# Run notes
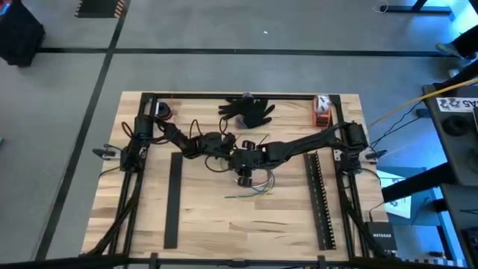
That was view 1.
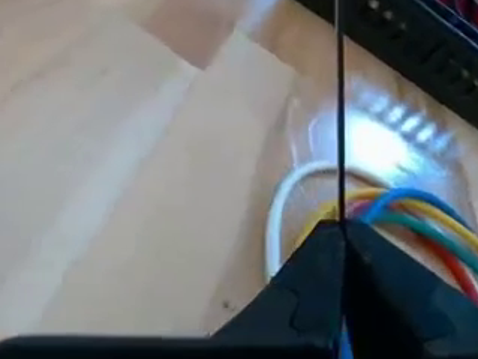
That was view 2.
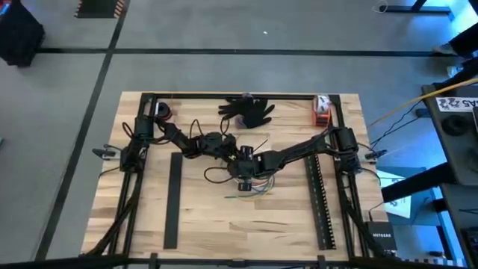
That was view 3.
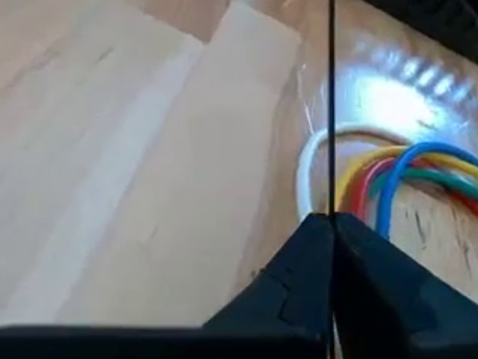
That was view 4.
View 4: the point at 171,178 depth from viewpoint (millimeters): 165
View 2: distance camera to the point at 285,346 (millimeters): 35
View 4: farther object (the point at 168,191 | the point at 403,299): point at 168,191
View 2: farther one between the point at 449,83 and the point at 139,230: point at 449,83
